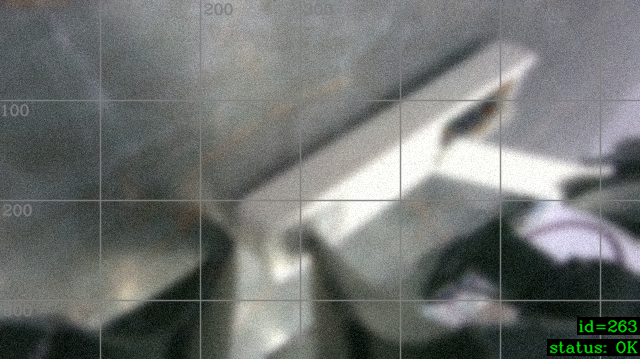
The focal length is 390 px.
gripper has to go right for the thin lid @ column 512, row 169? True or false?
true

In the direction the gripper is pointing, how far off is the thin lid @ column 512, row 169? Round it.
3 cm

